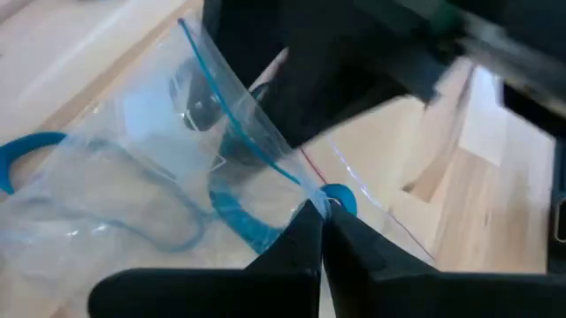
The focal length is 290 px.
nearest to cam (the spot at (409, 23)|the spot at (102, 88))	The spot at (409, 23)
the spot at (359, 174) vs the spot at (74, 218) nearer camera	The spot at (74, 218)
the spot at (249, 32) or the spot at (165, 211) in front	The spot at (249, 32)
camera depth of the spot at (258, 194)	22.9 cm
